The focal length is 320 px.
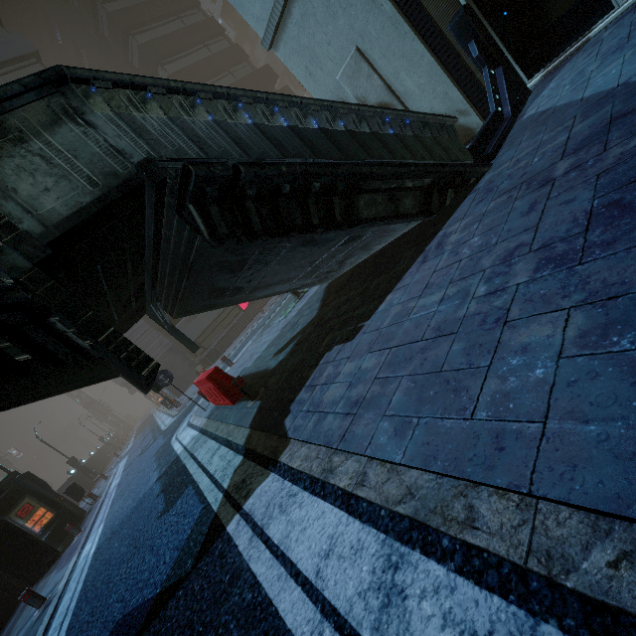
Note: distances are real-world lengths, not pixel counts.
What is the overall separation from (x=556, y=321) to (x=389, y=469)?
4.74 feet

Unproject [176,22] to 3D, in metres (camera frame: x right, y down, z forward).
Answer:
(-12.70, -26.51, 28.52)

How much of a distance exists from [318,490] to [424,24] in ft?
32.7

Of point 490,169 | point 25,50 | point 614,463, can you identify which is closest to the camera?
point 614,463

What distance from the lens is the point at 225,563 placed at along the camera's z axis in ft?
9.75

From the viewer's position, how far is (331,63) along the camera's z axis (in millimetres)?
9141

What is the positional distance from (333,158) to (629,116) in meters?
3.12

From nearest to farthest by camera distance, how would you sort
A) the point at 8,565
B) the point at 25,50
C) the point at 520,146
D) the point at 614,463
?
the point at 614,463, the point at 520,146, the point at 8,565, the point at 25,50

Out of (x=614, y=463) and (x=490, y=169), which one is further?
(x=490, y=169)

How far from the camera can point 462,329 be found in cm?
266

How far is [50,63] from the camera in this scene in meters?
33.9

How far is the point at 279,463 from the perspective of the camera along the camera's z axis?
363 cm

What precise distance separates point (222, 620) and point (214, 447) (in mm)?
4104

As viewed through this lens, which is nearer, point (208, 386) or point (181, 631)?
point (181, 631)

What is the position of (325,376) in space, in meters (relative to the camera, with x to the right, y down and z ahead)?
(0.10, 0.78, 4.28)

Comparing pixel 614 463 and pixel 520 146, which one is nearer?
pixel 614 463

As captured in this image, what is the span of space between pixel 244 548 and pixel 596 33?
10310 millimetres

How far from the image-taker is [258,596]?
232 centimetres

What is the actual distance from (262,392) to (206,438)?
2440mm

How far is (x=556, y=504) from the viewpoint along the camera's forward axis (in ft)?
4.36

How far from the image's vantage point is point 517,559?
1.29m

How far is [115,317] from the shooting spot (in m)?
5.91

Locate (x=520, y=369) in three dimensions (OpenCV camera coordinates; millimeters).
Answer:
(1223, 309, 1923)
